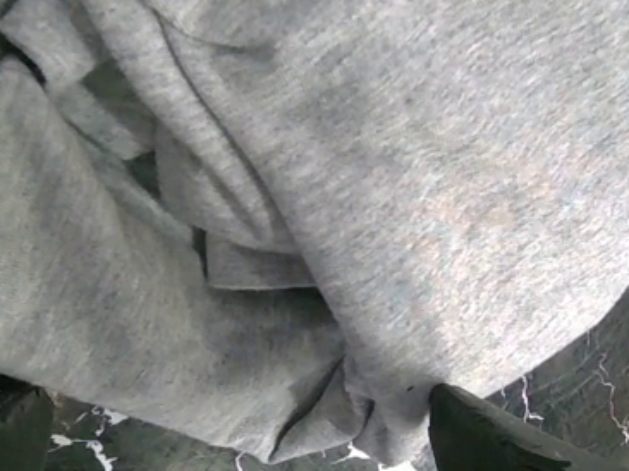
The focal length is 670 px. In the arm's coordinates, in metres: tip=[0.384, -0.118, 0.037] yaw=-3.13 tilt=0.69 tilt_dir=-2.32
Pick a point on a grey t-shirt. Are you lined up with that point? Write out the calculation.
Grey t-shirt: at (432, 117)
Where the gripper would land if lowered straight down: (225, 389)
Error right in the picture ≈ 0.029 m
Error up in the picture ≈ 0.062 m
Picture right, in the arm's axes = (cos(yaw), sin(yaw)) = (cos(-3.13), sin(-3.13)) = (-1.000, -0.012)
Picture up, in the arm's axes = (-sin(yaw), cos(yaw)) = (0.012, -1.000)
Move = error right × picture right + error up × picture up = 0.029 × (-1.000, -0.012) + 0.062 × (0.012, -1.000) = (-0.028, -0.062) m
Target = tip + move = (0.384, -0.118) + (-0.028, -0.062) = (0.356, -0.180) m
Distance to move = √((-0.028)² + (-0.062)²) = 0.068 m
Lined up (within 0.02 m)? 0.068 ≥ 0.02, so no
